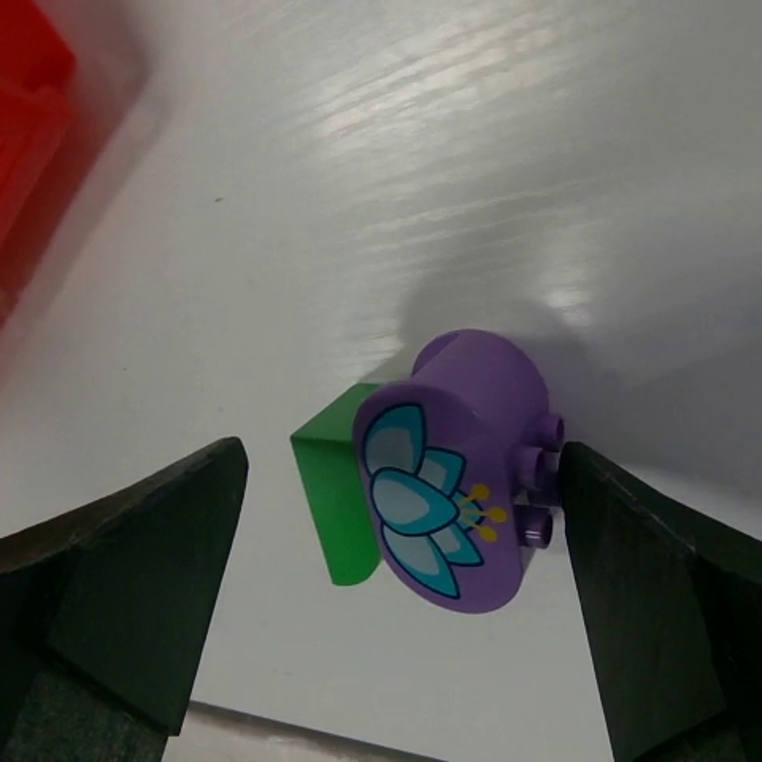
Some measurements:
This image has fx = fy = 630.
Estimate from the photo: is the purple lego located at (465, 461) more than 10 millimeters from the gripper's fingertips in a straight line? Yes
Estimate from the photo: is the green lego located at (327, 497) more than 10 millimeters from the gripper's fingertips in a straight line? Yes
